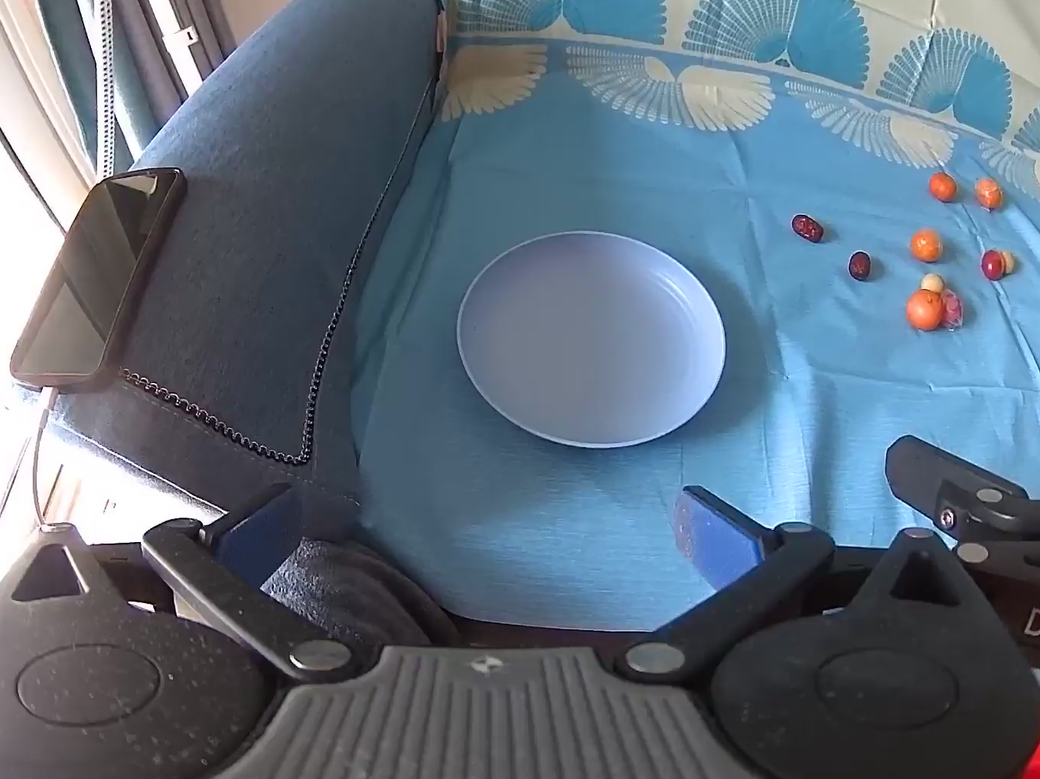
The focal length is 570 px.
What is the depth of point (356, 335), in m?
0.442
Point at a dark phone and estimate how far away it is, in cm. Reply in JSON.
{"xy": [68, 343], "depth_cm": 24.9}
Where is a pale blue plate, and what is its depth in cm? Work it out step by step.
Position in the image: (591, 340)
Edges: (458, 339), (724, 339)
Span in the image = 724 − 458 = 266 px
Physical span ≈ 20.1 cm
Depth = focal length × physical span / span in the image = 570 × 20.1 / 266 = 43.1 cm
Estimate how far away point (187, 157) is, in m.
0.349
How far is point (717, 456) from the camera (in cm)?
37.8
